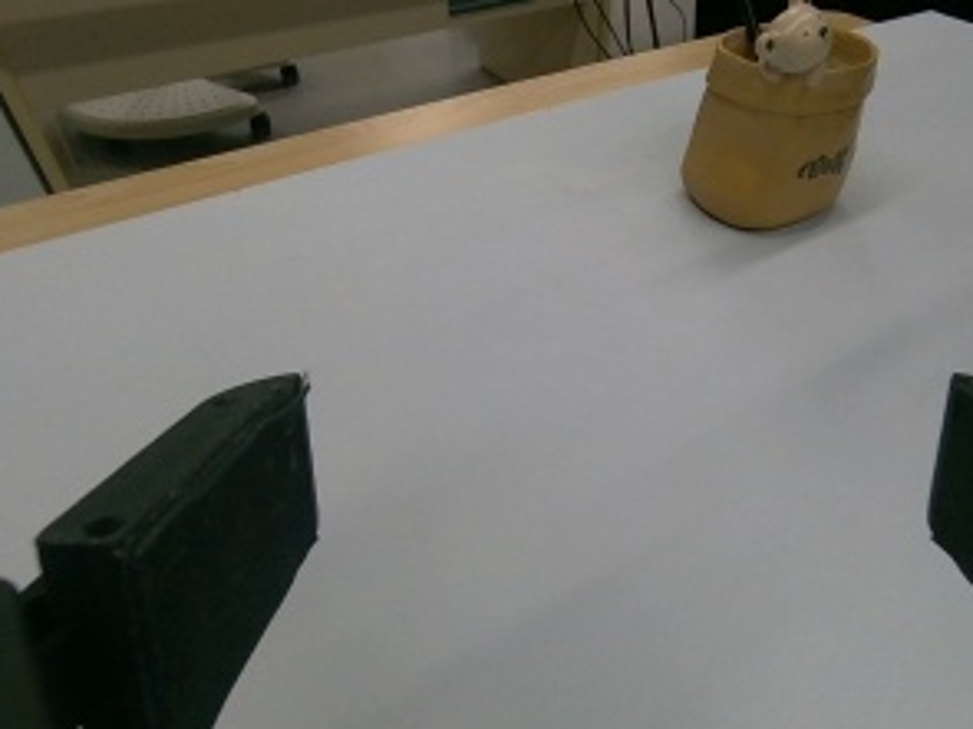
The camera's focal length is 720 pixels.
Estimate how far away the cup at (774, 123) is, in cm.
34.4
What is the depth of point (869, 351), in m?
0.29
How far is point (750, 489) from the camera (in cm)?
23.6
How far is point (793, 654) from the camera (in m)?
0.19
